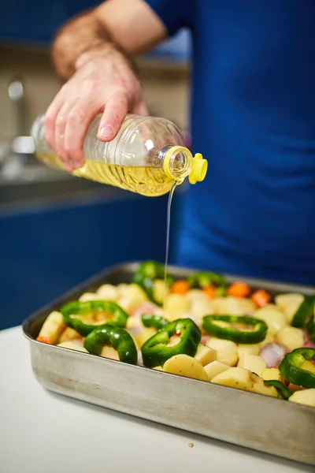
greater longest dimension the green bell pepper slice at column 89, row 307 vs the yellow bottle cap = The green bell pepper slice.
the red onion slice at column 273, row 354 width across = 0.026 m.
the plastic oil bottle physical width = 0.080 m.
the green bell pepper slice at column 89, row 307 z-depth = 0.974 m.
the sliced potato at column 243, row 381 measured length = 0.059 m.
depth at the plastic oil bottle = 0.893 m.
the yellow bottle cap observed depth = 0.866 m.
